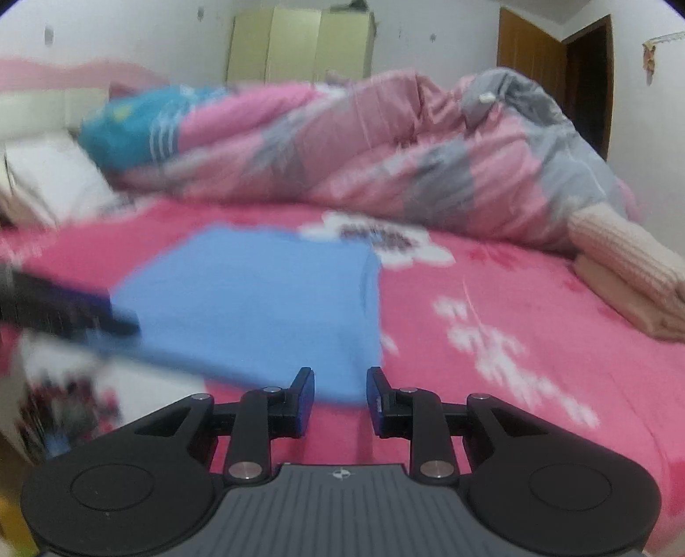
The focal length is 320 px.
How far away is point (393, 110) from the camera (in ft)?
2.06

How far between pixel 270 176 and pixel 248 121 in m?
0.19

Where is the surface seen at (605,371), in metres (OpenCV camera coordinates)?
(0.238, 0.080, 0.217)

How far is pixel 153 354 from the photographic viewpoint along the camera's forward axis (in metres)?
0.18

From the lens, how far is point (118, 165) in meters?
0.66

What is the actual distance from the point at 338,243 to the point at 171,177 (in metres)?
0.49

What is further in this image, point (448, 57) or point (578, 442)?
point (448, 57)

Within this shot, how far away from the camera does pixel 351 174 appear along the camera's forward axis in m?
0.62

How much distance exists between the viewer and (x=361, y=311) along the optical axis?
251mm

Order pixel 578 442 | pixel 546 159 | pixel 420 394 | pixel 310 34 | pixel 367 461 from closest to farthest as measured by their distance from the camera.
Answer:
pixel 578 442
pixel 420 394
pixel 367 461
pixel 546 159
pixel 310 34

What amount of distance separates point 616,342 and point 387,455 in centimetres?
31.2

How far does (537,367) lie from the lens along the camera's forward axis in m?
0.22

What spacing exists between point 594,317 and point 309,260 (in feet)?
1.20

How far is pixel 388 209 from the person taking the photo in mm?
594

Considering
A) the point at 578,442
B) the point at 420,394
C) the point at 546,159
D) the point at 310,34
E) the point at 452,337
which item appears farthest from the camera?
the point at 310,34

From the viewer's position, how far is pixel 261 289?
280 mm

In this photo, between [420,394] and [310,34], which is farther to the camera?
[310,34]

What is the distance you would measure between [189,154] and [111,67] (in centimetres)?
107.2

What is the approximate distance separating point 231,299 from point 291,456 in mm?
153

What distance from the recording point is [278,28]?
71.25 inches

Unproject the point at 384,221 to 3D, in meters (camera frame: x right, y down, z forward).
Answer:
(0.078, -0.108, 0.611)

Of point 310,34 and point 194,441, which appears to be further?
point 310,34

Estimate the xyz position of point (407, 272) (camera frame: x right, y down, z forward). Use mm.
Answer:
(77, -8, 383)
